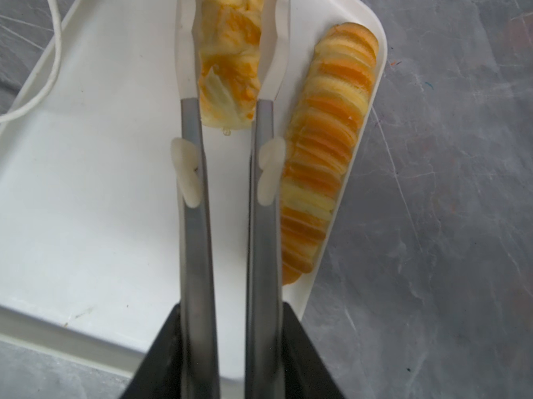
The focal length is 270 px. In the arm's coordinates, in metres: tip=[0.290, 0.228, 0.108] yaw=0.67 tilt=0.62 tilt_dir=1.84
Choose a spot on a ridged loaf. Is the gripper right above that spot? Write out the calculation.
Ridged loaf: pixel (322, 148)
Where the gripper would land: (190, 255)
Gap right in the image ≈ 0.087 m
Gap up in the image ≈ 0.069 m
Image right, in the arm's axes = (cos(yaw), sin(yaw)) = (cos(0.67), sin(0.67)) = (0.784, 0.621)
Image up, in the arm's axes = (-sin(yaw), cos(yaw)) = (-0.621, 0.784)
Move = gap right × image right + gap up × image up = 0.087 × (0.784, 0.621) + 0.069 × (-0.621, 0.784) = (0.025, 0.108) m
Goal = tip + move = (0.290, 0.228) + (0.025, 0.108) = (0.315, 0.336) m
Length of the move = √(0.025² + 0.108²) = 0.111 m
Lined up (within 0.02 m)? 0.111 ≥ 0.02, so no
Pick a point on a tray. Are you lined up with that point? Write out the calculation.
Tray: pixel (78, 202)
Where the gripper would land: (190, 255)
Gap right in the image ≈ -0.070 m
Gap up in the image ≈ 0.035 m
Image right, in the arm's axes = (cos(yaw), sin(yaw)) = (cos(0.67), sin(0.67)) = (0.784, 0.621)
Image up, in the arm's axes = (-sin(yaw), cos(yaw)) = (-0.621, 0.784)
Move = gap right × image right + gap up × image up = -0.070 × (0.784, 0.621) + 0.035 × (-0.621, 0.784) = (-0.077, -0.016) m
Goal = tip + move = (0.290, 0.228) + (-0.077, -0.016) = (0.213, 0.212) m
Length of the move = √((-0.077)² + (-0.016)²) = 0.079 m
Lined up (within 0.02 m)? 0.079 ≥ 0.02, so no
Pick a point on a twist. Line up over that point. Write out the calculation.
Twist: pixel (229, 37)
Where the gripper would land: (190, 255)
Gap right in the image ≈ 0.011 m
Gap up in the image ≈ 0.118 m
Image right, in the arm's axes = (cos(yaw), sin(yaw)) = (cos(0.67), sin(0.67)) = (0.784, 0.621)
Image up, in the arm's axes = (-sin(yaw), cos(yaw)) = (-0.621, 0.784)
Move = gap right × image right + gap up × image up = 0.011 × (0.784, 0.621) + 0.118 × (-0.621, 0.784) = (-0.065, 0.099) m
Goal = tip + move = (0.290, 0.228) + (-0.065, 0.099) = (0.225, 0.327) m
Length of the move = √((-0.065)² + 0.099²) = 0.118 m
Lined up before moving (within 0.02 m)? 0.118 ≥ 0.02, so no
